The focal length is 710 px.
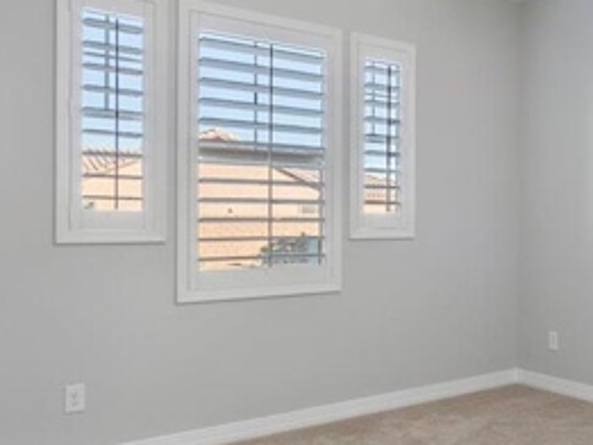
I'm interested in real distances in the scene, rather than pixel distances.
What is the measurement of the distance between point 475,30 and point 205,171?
2.15m

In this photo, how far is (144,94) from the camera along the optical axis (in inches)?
143

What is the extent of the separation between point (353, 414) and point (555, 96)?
247 cm

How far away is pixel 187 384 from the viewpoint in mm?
3779

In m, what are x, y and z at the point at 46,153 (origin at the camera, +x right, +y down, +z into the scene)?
(-1.06, -0.31, 3.46)

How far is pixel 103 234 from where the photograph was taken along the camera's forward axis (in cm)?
357

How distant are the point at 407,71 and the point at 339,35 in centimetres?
52

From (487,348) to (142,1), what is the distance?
3.01 m

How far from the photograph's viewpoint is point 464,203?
464cm

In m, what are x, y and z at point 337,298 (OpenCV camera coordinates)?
(0.26, 0.45, 4.19)

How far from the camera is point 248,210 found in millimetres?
3907

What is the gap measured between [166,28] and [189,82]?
276 millimetres

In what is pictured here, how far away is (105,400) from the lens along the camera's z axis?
3.59 metres

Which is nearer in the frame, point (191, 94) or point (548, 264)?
point (191, 94)

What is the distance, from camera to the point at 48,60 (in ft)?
11.4

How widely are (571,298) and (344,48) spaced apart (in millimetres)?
2173

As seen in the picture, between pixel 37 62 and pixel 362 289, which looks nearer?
pixel 37 62

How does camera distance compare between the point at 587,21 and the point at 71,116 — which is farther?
the point at 587,21

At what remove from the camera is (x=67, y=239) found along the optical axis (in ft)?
11.5

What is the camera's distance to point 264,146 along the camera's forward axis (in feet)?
12.9

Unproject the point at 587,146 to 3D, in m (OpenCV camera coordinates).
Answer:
(1.89, -0.50, 4.32)
